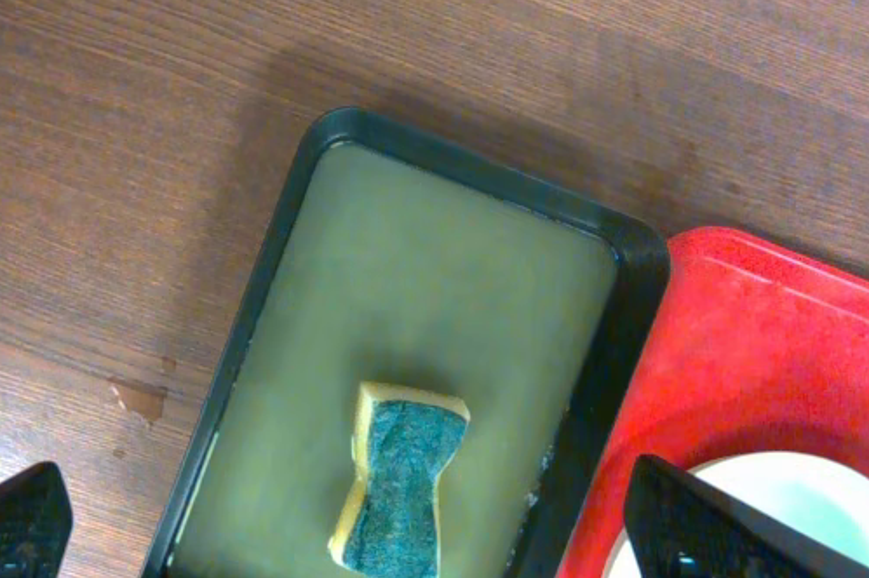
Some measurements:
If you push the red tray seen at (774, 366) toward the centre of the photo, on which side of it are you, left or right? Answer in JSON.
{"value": "right"}

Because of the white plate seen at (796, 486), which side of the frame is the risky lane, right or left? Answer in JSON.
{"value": "right"}

